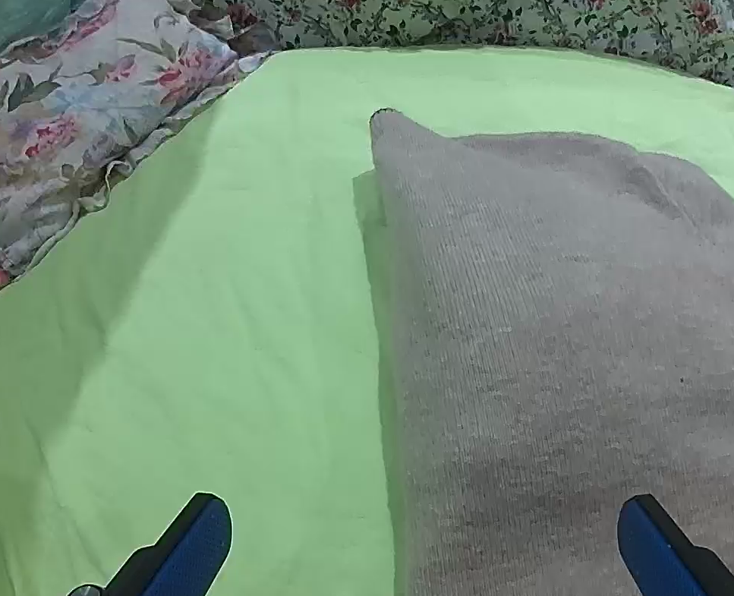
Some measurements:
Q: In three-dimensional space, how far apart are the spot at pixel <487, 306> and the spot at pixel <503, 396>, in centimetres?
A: As the crow flies, the spot at pixel <487, 306> to the spot at pixel <503, 396> is 3.8 centimetres.
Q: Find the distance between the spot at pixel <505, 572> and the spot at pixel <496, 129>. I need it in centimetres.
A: Measured point to point, the spot at pixel <505, 572> and the spot at pixel <496, 129> are 34.8 centimetres apart.
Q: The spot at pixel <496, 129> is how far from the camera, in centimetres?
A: The estimated depth of the spot at pixel <496, 129> from the camera is 37.8 centimetres.
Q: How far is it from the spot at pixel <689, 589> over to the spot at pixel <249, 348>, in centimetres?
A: The estimated distance from the spot at pixel <249, 348> to the spot at pixel <689, 589> is 23.7 centimetres.
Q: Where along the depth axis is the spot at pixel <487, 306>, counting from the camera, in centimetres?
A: The distance from the camera to the spot at pixel <487, 306> is 18.0 centimetres.
